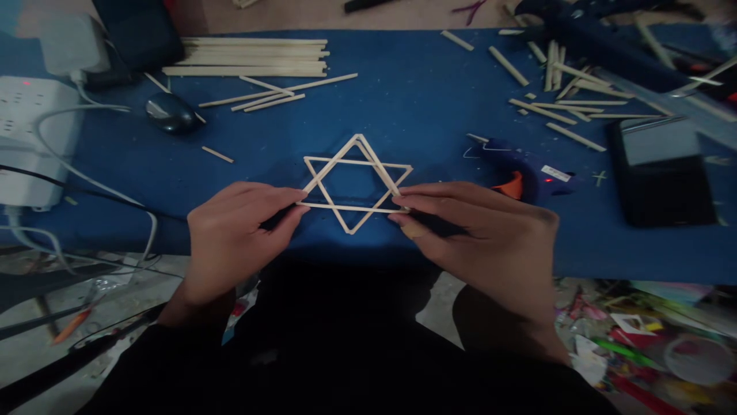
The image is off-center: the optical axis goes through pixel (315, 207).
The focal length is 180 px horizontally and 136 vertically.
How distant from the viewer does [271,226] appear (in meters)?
0.18

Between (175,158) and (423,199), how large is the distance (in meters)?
0.28

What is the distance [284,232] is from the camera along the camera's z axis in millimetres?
176

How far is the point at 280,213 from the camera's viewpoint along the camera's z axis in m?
0.19

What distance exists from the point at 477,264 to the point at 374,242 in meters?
0.09

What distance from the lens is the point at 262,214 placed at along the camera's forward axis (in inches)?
5.72

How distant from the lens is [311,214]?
20.9 cm

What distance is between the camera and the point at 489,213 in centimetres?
13.0

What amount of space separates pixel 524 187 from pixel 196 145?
0.37 m

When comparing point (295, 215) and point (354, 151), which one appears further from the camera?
point (354, 151)

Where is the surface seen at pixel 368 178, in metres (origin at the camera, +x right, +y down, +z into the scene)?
(0.060, -0.043, 0.210)

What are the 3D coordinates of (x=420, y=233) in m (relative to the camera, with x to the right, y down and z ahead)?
(0.096, 0.032, 0.169)

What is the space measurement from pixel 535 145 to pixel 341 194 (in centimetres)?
23.5

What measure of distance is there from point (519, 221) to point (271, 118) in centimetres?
26.0

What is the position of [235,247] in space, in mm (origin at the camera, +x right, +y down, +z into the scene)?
(-61, 41, 141)

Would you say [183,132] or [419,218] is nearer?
[419,218]

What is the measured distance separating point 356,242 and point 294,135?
181 millimetres

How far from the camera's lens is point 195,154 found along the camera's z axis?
22.2cm

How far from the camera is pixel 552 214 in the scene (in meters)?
0.13

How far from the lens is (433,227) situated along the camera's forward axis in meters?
0.18

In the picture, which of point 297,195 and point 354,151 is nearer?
point 297,195
